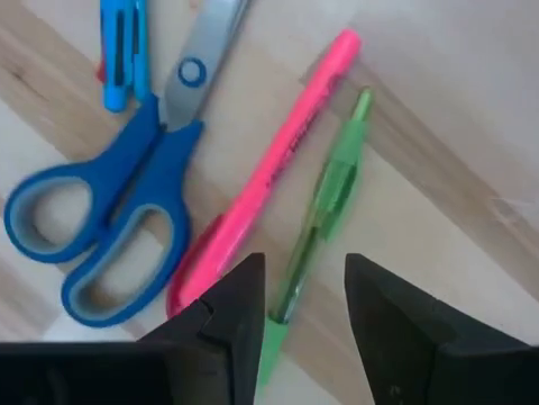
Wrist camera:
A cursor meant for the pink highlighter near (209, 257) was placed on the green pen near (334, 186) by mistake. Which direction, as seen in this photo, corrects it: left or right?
left
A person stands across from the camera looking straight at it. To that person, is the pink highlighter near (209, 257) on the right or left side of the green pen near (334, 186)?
right
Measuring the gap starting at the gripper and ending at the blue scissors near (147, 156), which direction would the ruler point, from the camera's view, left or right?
left
